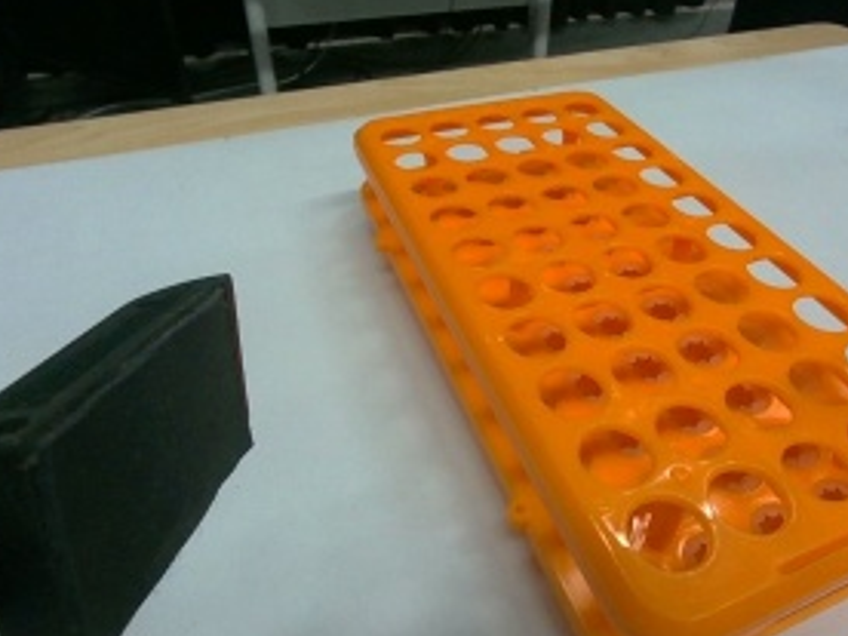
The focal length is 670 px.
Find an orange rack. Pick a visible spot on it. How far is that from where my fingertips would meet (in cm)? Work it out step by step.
Where the fingertips would meet: pixel (563, 321), depth ≈ 11.4 cm
Orange rack: pixel (671, 370), depth ≈ 18.9 cm
Forward = object depth - fingertip depth = 18.9 - 11.4 = 7.5 cm
Right of the fingertips ≈ 3.7 cm
Down from the fingertips ≈ 1.9 cm
Total distance = √(forward² + right² + down²) = √(7.5² + 3.7² + 1.9²) = 8.6 cm
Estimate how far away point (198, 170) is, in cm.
35.1
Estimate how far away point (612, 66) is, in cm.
55.0
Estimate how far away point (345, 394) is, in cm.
23.8
